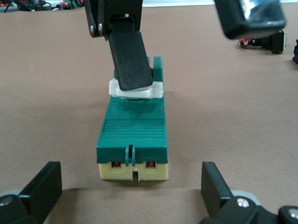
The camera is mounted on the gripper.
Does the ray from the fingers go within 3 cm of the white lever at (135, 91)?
No

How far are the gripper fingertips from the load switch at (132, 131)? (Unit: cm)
3.5 cm

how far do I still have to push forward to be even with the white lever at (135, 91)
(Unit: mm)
6 mm

